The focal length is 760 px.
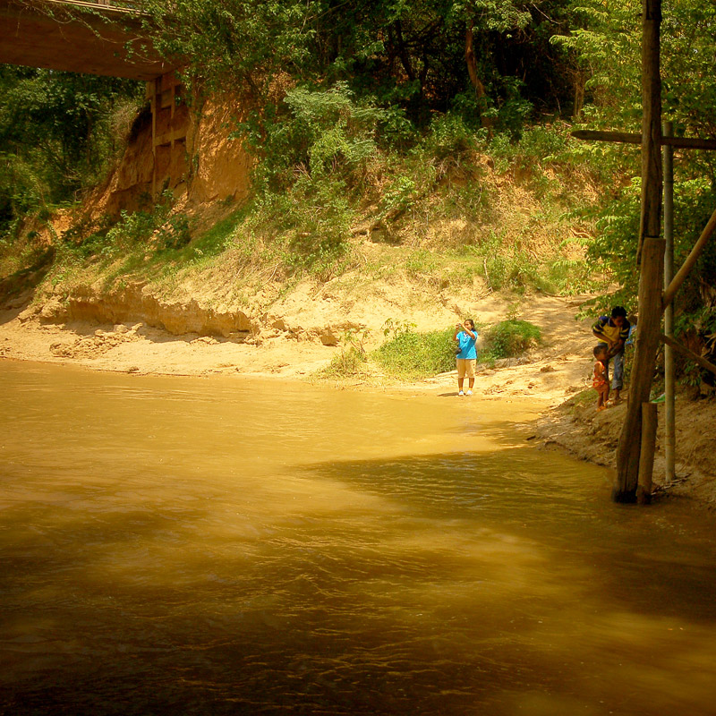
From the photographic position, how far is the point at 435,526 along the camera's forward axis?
5.78 meters

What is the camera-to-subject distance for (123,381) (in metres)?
16.1

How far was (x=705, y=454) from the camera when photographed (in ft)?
22.0

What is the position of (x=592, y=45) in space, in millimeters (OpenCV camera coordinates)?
(4220, -5640, 13695)

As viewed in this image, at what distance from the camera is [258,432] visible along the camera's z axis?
32.4 feet

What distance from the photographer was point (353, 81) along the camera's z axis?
2188 centimetres

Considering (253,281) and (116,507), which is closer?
(116,507)

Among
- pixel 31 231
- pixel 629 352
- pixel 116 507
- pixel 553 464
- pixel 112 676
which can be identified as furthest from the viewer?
pixel 31 231

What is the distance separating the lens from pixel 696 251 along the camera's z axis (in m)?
5.75

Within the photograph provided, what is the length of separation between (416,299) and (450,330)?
1.75 meters

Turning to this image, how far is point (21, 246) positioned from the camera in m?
29.7

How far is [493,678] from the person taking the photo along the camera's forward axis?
333 cm

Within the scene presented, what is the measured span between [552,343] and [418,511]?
9.96 m

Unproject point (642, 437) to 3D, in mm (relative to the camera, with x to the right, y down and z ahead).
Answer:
(2363, 659, 6316)

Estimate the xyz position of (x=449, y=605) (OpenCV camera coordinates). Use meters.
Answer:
(0.50, 1.36, 4.18)

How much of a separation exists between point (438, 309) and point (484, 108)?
6.86 meters

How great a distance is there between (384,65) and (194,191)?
7.05 m

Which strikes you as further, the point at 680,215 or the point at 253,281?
the point at 253,281

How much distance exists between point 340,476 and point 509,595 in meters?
3.36

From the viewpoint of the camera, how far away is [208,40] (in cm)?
2081

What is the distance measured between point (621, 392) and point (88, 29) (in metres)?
17.5

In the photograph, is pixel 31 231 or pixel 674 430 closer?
pixel 674 430

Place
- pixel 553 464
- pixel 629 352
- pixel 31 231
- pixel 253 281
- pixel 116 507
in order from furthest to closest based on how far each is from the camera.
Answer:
pixel 31 231 > pixel 253 281 > pixel 629 352 > pixel 553 464 > pixel 116 507
